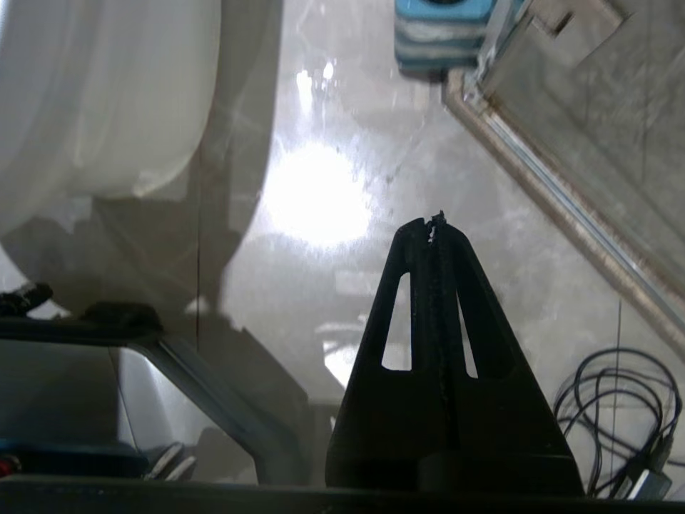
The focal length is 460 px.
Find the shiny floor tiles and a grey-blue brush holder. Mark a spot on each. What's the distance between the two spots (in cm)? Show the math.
Shiny floor tiles: at (325, 200), depth ≈ 61.7 cm
Grey-blue brush holder: at (439, 38), depth ≈ 49.3 cm
Gap across the image ≈ 21.2 cm
Depth gap = 61.7 − 49.3 = 12.4 cm
Total distance = √(gap across the image² + depth gap²) = √(21.2² + 12.4²) = 24.6 cm
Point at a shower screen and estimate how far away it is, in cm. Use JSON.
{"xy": [596, 235], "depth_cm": 57.9}
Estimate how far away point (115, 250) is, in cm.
64.8
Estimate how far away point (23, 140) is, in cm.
26.7
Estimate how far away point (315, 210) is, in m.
0.614
